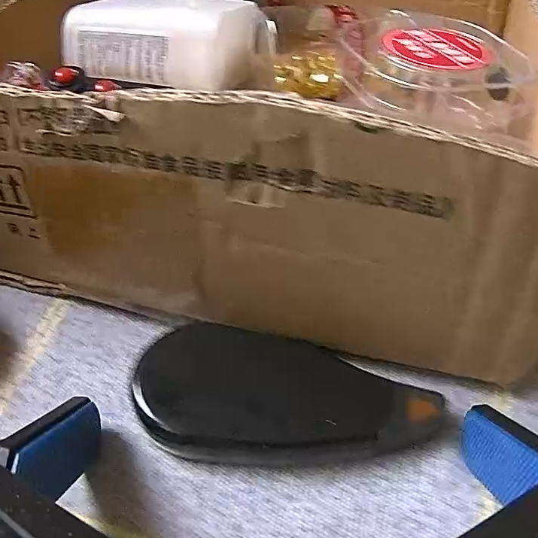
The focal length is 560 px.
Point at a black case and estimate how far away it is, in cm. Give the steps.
Position in the image: (271, 397)
Endpoints: (130, 385), (452, 419)
Size in the image = sqrt((452 - 130)^2 + (419 - 385)^2) = 324 px
Real size: about 8.9 cm
Depth = focal length * real size / size in the image = 560 * 8.9 / 324 = 15.4 cm
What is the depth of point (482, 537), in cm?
6.2
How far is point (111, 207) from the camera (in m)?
0.149
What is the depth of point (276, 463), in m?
0.143
